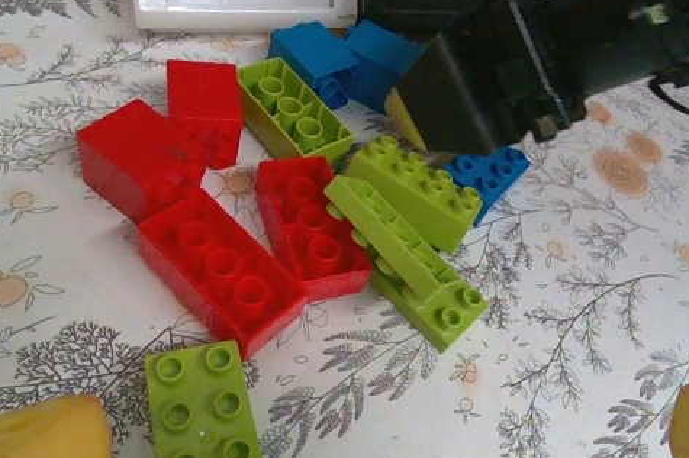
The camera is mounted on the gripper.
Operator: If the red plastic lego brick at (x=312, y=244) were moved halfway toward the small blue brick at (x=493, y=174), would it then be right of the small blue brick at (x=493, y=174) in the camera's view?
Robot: no
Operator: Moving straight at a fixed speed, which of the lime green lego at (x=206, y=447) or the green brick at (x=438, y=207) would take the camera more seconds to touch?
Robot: the green brick
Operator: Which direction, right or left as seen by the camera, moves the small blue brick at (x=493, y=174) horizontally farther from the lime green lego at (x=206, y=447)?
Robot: right
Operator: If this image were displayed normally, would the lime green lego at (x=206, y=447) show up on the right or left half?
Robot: left
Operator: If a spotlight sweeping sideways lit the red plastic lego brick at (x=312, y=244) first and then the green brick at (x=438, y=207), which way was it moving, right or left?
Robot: right
